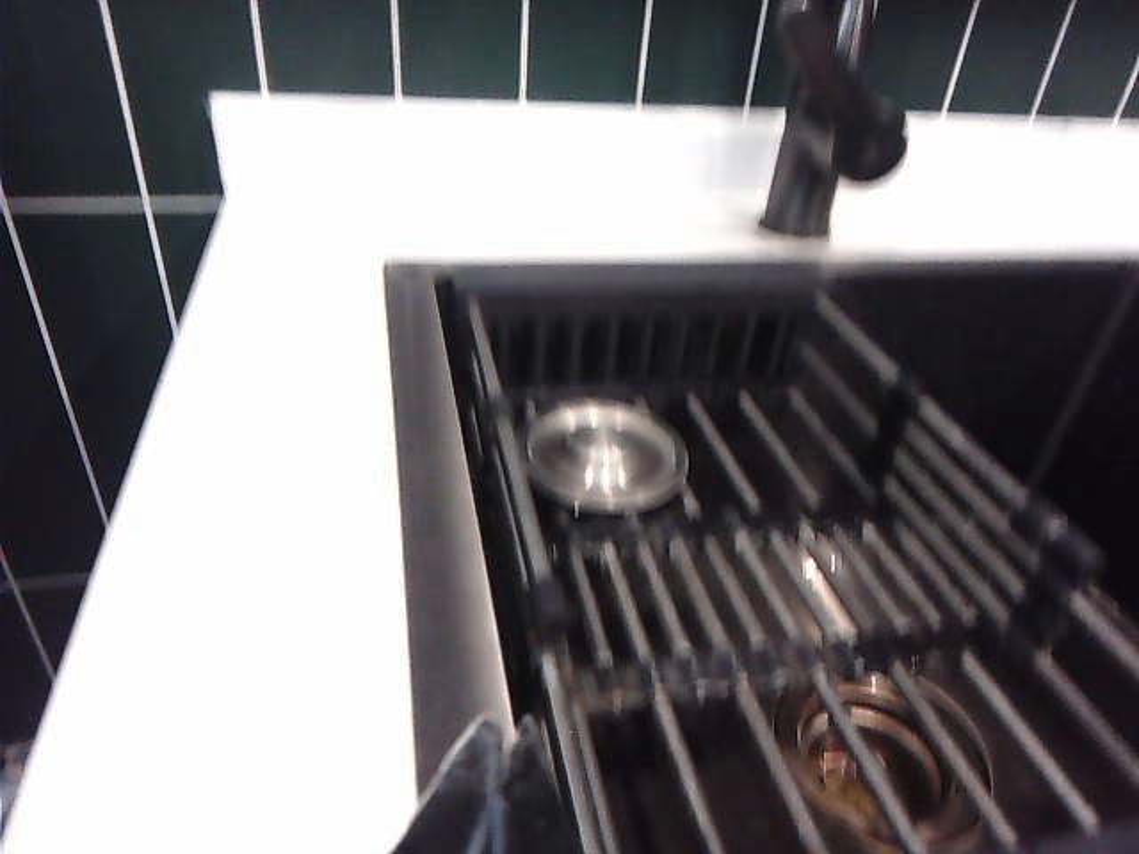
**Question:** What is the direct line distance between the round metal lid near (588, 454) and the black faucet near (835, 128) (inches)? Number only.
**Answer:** 8.5

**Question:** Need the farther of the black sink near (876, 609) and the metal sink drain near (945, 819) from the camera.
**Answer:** black sink

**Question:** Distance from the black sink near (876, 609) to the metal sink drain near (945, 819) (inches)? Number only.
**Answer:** 3.6

